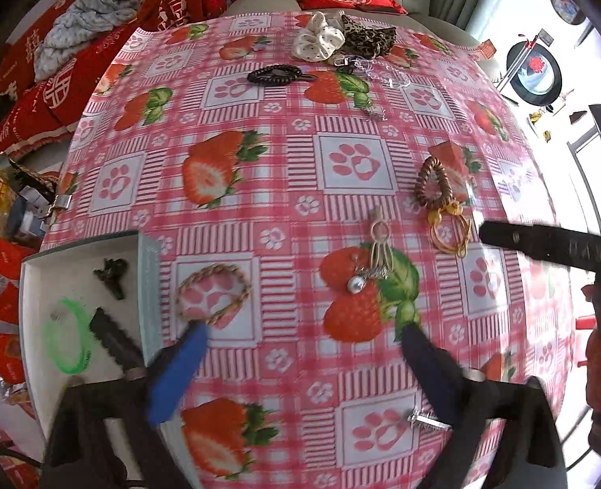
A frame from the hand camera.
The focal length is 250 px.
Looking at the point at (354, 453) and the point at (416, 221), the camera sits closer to the point at (354, 453).
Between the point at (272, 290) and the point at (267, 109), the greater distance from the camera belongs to the point at (267, 109).
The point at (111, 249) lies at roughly 169 mm from the camera.
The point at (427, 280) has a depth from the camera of 190 mm.
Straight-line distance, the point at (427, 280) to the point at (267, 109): 234 mm.
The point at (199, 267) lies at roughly 185 mm from the camera.
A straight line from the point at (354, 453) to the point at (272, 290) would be 158 mm long.
